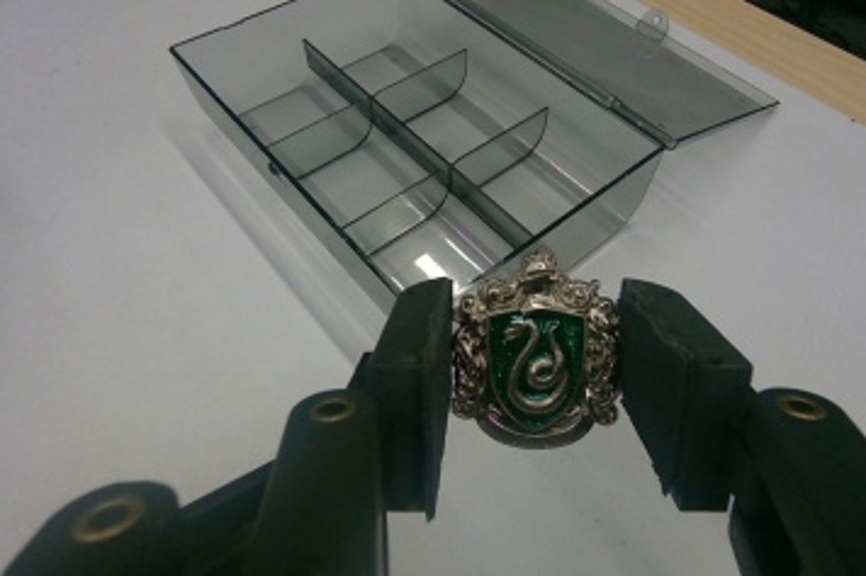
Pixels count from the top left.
[request] Using clock directions with 12 straight ahead, is the hinged lid nearer 9 o'clock or 3 o'clock for someone in front of the camera facing it?
[reply] 9 o'clock.
[request] Suppose two grippers wait at opposite side edges of the image. Which one, right or left, has the shorter reach to the hinged lid?
[reply] Right.
